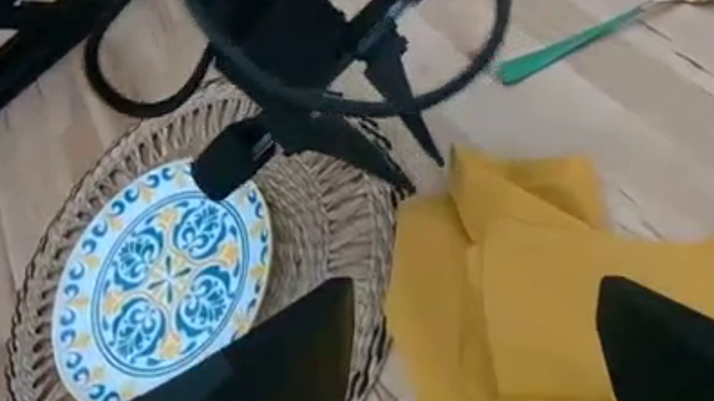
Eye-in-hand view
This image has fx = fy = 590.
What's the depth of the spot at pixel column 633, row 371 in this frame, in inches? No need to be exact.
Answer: Approximately 3 inches.
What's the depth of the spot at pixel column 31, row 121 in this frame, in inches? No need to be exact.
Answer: Approximately 27 inches.
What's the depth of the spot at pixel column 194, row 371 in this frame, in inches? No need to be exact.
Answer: Approximately 3 inches.
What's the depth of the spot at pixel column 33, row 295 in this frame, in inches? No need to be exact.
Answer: Approximately 22 inches.
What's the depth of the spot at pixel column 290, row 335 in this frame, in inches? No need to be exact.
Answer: Approximately 3 inches.
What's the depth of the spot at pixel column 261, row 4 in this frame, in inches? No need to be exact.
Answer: Approximately 11 inches.
